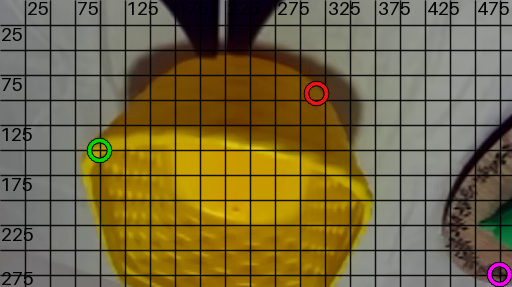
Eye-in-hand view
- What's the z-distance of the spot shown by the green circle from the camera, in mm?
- 239 millimeters.
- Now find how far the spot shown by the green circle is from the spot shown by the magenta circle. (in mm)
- 463 millimeters.
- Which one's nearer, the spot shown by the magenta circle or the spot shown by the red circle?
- The spot shown by the red circle.
